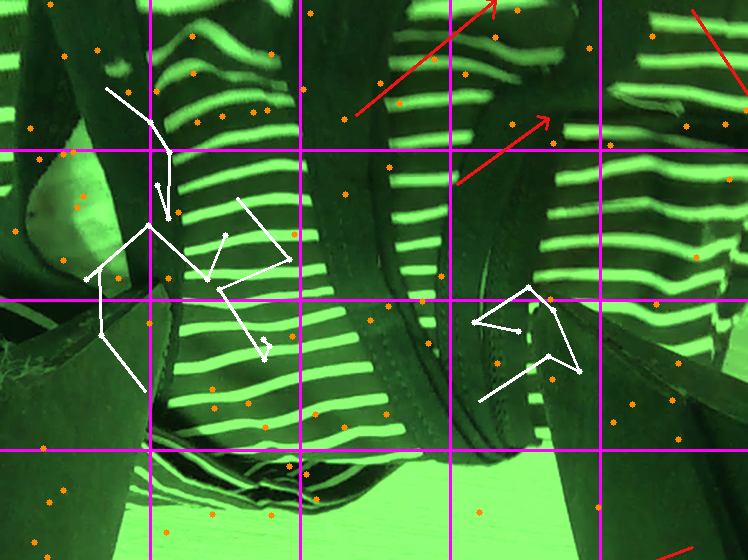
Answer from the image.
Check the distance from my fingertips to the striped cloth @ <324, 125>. 5.4 cm
